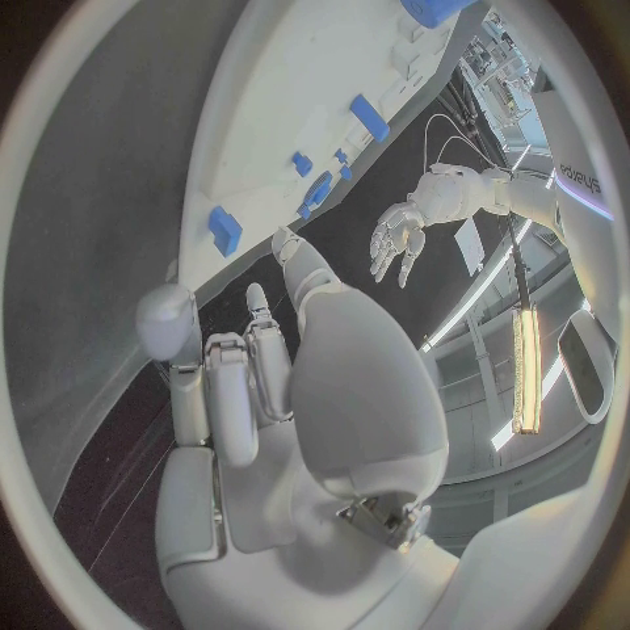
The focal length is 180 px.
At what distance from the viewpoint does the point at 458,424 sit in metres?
1.992

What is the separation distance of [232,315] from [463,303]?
8.620 ft

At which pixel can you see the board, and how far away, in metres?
(263, 131), 0.065 metres

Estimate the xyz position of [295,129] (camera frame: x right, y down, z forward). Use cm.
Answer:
(-0.8, -8.8, 8.2)

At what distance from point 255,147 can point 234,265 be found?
0.192m

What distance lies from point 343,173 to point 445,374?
9.776ft

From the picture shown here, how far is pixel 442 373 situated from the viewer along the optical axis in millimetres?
2233

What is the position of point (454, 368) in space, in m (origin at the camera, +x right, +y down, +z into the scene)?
(2.291, 0.667, 2.178)

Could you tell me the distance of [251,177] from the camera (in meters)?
0.086

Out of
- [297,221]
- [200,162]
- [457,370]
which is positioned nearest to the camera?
[200,162]

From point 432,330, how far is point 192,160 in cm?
144.6

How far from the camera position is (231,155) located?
2.41 inches

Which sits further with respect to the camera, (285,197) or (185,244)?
(285,197)

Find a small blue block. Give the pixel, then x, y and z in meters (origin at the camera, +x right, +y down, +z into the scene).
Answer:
(225, 230), at (-0.052, -0.043, 0.099)

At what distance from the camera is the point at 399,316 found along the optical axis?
1110 millimetres

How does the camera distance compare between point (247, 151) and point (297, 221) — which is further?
point (297, 221)

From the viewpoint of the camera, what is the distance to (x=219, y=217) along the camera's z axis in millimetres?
99

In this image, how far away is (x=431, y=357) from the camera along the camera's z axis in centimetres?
226.7

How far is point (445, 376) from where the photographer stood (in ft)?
7.295
